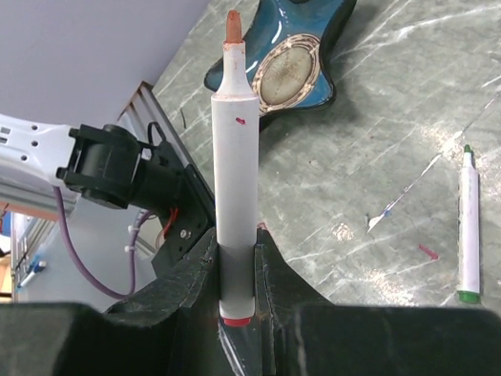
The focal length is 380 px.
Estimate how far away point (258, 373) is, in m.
0.335
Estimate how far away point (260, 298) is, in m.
0.082
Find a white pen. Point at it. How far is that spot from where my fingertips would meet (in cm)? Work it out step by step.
Where the fingertips would meet: pixel (237, 238), depth: about 14.9 cm
White pen: pixel (235, 103), depth: about 9.7 cm
Forward = object depth - fingertip depth = 9.7 - 14.9 = -5.2 cm
Right of the fingertips: about 0.1 cm
Down from the fingertips: about -4.1 cm
Straight-line distance = sqrt(forward^2 + right^2 + down^2) = sqrt((-5.2)^2 + 0.1^2 + (-4.1)^2) = 6.6 cm
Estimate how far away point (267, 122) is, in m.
0.412
